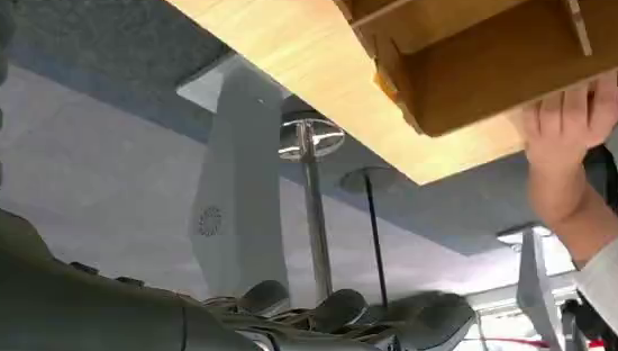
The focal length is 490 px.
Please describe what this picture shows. The picture, which appears to be taken upside down, shows a person's hand by a brown open box on a light wooden tabletop, with grey legs and metal poles in view and dark gripper parts along the bottom edge.
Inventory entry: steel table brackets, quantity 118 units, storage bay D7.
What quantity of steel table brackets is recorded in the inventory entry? 118 units
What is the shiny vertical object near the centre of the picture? It is a chrome metal pole with a round, shiny fitting near its top.
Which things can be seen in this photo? The photo shows a light wooden tabletop, a brown open box, a person's hand, grey support legs, a chrome pole, a thin dark pole and dark gripper parts.
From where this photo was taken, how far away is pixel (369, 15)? approximately 9.4 inches
